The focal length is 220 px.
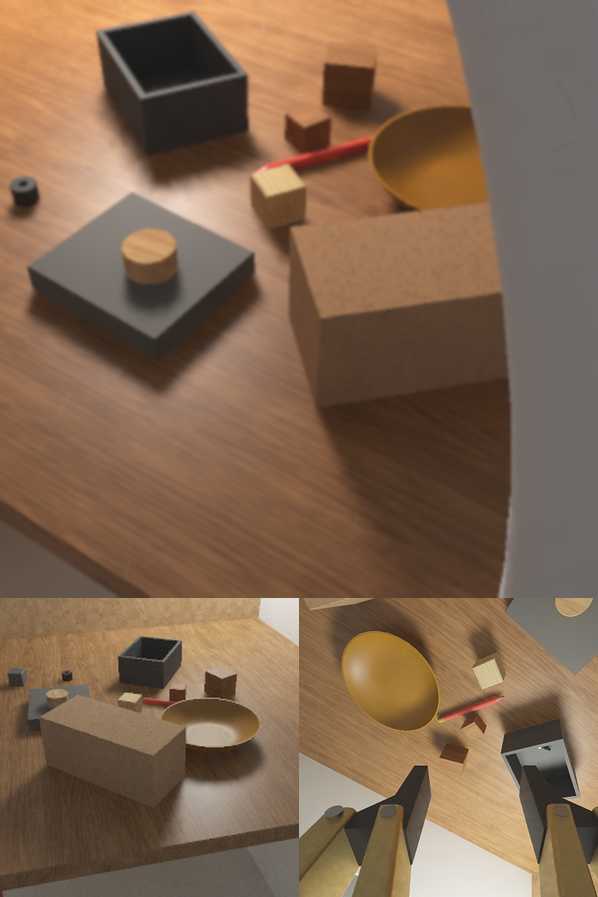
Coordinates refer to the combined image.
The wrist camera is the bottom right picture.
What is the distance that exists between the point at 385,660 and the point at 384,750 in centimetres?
23.7

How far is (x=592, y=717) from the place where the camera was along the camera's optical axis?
0.367 meters

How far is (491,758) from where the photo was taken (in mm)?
500

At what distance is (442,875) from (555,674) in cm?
61.1

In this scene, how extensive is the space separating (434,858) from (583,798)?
1.497 feet

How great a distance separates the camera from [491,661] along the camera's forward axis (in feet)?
1.091

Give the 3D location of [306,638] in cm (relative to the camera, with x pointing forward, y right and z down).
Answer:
(46.2, -26.5, -20.9)

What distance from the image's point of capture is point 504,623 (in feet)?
1.079

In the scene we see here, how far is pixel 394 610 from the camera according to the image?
37.5cm

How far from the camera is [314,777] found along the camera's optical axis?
2.232 feet

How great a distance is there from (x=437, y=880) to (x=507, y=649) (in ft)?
2.036

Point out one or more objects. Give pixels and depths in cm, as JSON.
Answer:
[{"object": "block", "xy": [473, 727], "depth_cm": 42.2}, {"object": "bowl", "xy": [390, 681], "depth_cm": 45.4}, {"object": "cube", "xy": [489, 670], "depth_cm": 34.1}, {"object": "box", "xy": [577, 630], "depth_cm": 28.0}, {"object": "bin", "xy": [542, 757], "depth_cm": 44.9}, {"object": "marker", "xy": [469, 709], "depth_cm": 42.5}]

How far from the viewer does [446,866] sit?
2.189 feet

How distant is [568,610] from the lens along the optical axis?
253mm

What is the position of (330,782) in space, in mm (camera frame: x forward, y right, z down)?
(688, -332, 101)
